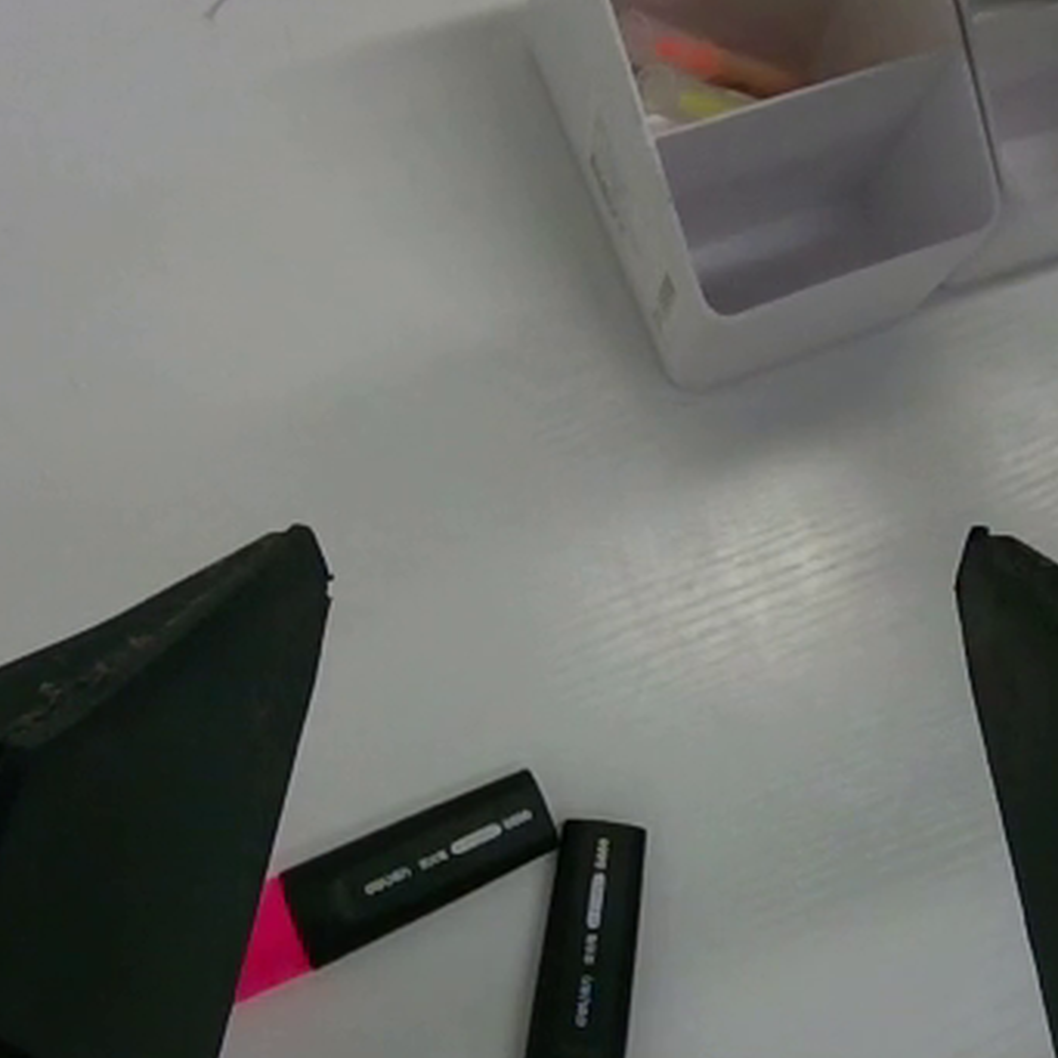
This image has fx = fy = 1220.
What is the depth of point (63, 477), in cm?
35.8
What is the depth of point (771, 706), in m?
0.367
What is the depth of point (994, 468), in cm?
39.9
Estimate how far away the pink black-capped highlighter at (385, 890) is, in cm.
33.0
